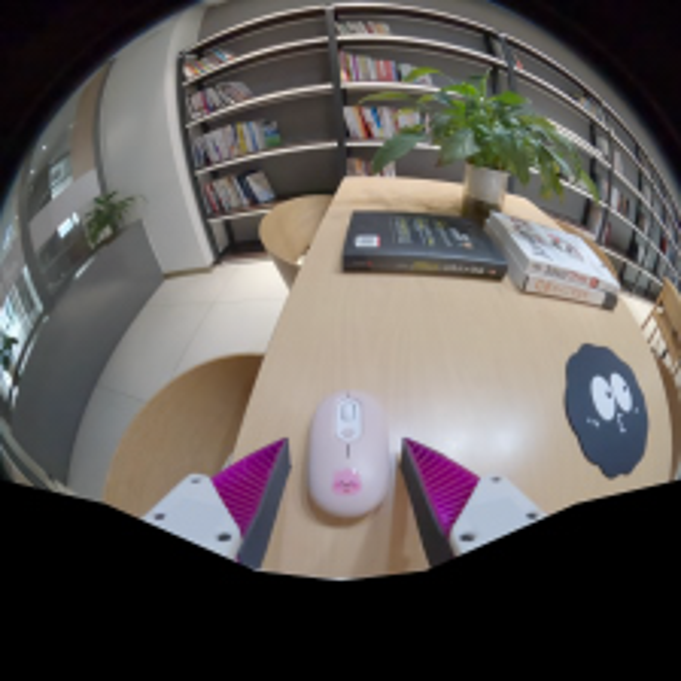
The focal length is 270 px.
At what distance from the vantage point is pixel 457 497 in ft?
0.286

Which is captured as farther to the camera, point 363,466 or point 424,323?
point 424,323

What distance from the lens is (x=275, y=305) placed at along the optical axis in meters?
1.632

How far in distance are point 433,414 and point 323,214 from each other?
0.744 meters

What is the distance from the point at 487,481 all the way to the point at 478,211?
56.5cm

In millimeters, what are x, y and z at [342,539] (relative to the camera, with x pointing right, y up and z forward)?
(1, -146, 153)

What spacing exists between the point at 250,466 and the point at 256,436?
0.109 m

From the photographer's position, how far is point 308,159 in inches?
63.40

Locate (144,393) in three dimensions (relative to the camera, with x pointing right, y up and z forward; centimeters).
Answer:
(-115.4, -31.7, 121.5)

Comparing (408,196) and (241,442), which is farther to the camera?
(408,196)

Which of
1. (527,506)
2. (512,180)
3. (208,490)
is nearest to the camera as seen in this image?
(527,506)

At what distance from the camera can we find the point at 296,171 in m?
1.692

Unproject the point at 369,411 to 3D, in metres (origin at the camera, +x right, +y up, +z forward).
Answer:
(0.022, -0.056, 0.200)

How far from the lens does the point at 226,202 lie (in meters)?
1.734

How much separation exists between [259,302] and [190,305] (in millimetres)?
591

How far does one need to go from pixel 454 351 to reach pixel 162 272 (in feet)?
8.491

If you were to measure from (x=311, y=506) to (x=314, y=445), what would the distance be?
5.1 centimetres

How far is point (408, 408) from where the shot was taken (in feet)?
0.741

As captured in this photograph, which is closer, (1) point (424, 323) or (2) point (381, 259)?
(1) point (424, 323)

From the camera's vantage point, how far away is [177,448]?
0.947 ft

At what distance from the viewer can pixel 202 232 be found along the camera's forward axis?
179.3cm

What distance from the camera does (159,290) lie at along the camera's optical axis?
1958mm

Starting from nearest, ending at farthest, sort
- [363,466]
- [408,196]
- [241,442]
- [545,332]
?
[363,466] → [241,442] → [545,332] → [408,196]
